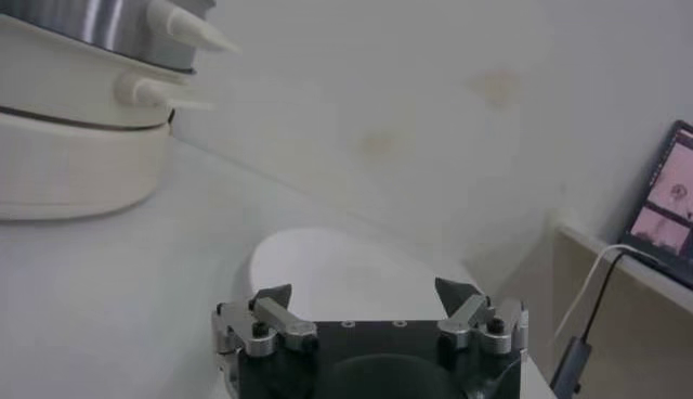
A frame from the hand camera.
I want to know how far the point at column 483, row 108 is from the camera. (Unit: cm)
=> 64.4 centimetres
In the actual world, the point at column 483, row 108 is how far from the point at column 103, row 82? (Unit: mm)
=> 578 millimetres
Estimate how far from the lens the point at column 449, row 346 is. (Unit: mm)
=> 150 millimetres
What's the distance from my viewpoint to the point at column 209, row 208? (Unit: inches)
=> 17.6 inches
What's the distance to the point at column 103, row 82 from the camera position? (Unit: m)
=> 0.265 metres
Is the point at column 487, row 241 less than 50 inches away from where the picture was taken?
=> yep
